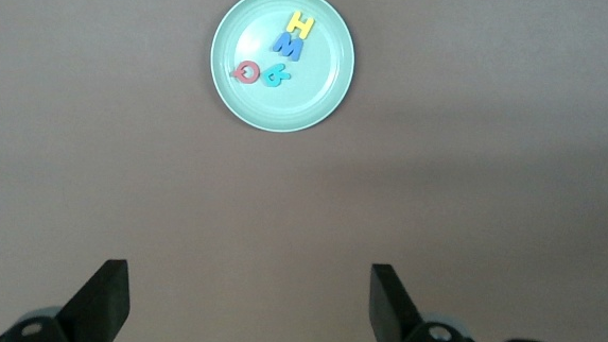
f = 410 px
forward distance from the gripper tips along the approach axis to the mint green plate @ (x=295, y=105) (inches) = 17
lateral and vertical gripper move to the mint green plate @ (x=295, y=105) (inches) = right: 1 / up: 2
